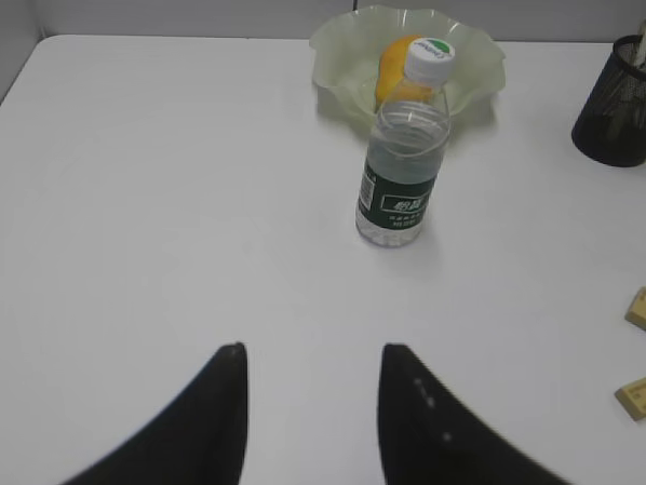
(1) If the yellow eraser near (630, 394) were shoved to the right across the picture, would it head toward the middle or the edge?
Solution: the edge
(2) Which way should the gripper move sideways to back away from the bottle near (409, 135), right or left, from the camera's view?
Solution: left
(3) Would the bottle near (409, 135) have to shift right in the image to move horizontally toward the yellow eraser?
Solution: yes
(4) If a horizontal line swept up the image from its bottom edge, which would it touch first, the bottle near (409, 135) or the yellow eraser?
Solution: the yellow eraser
